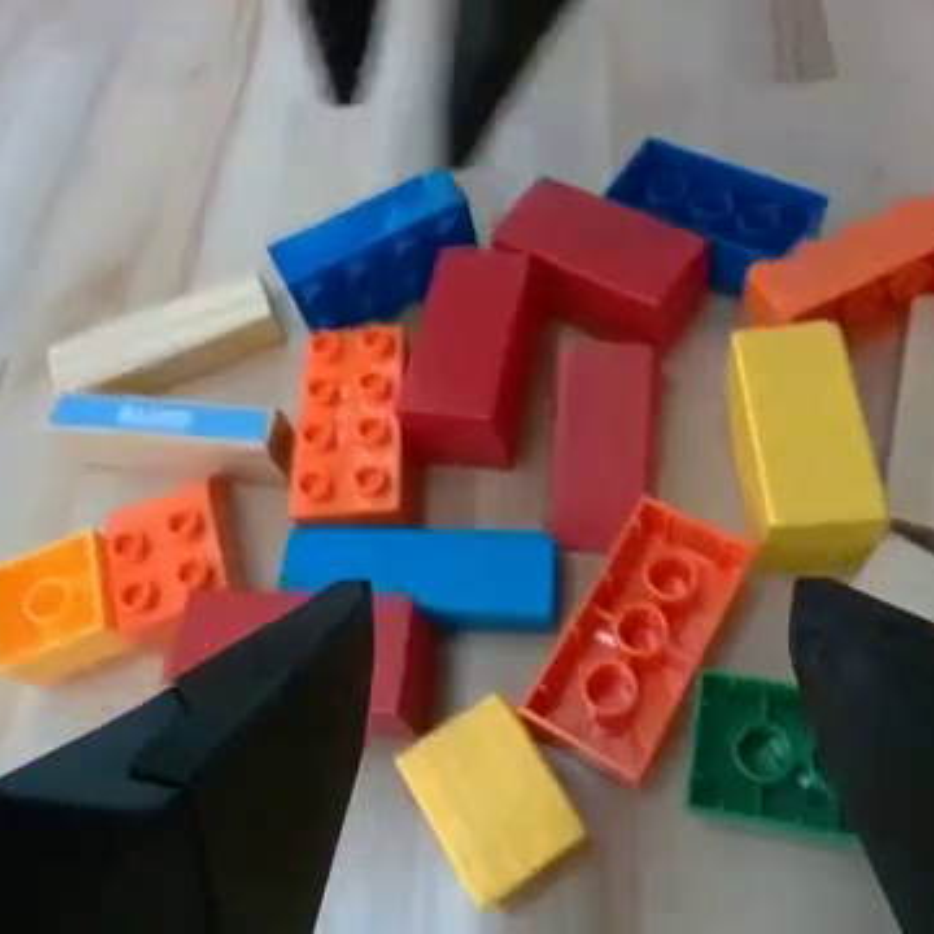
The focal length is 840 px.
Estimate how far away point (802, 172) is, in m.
0.296
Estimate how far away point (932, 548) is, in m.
0.221
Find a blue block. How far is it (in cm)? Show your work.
Pixel: (354, 263)
Edges: (296, 297), (470, 216)
Span in the image = √((470 - 296)² + (297 - 216)²) = 192 px
True span ≈ 6.1 cm
Distance = focal length · true span / span in the image = 840 · 6.1 / 192 = 26.7 cm
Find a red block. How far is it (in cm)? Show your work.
Pixel: (618, 263)
Edges: (498, 224), (697, 306)
Span in the image = √((697 - 498)² + (306 - 224)²) = 215 px
True span ≈ 6.7 cm
Distance = focal length · true span / span in the image = 840 · 6.7 / 215 = 26.2 cm
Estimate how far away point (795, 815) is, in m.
0.181
